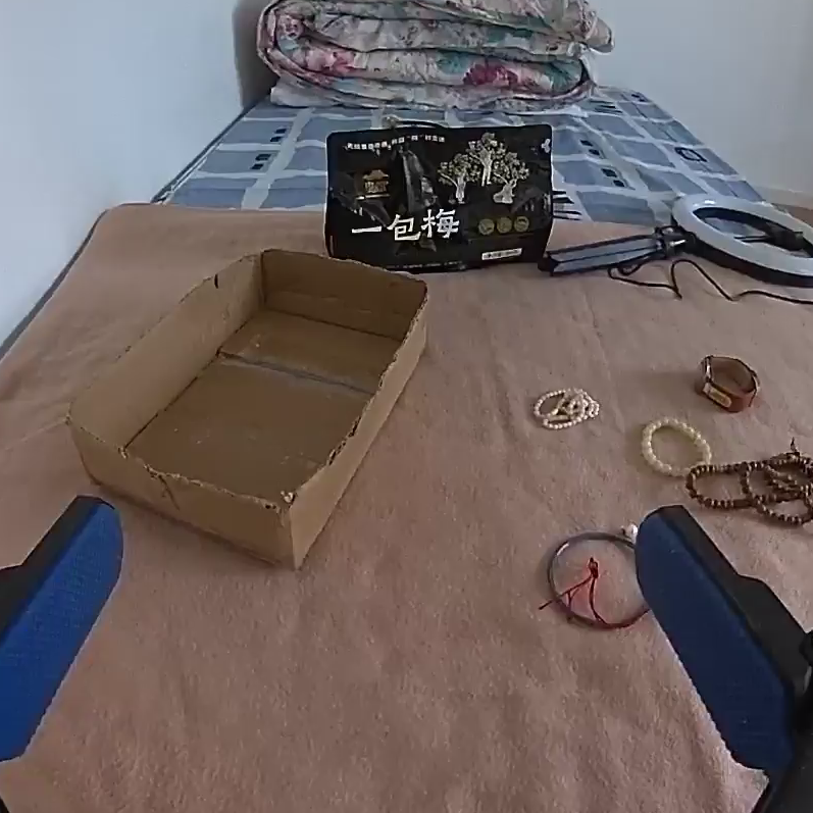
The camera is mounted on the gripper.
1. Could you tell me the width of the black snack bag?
Something like 14.7 cm.
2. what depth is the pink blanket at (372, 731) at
Roughly 26.5 cm from the viewpoint.
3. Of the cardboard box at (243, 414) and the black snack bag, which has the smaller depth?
It looks like the cardboard box is nearer.
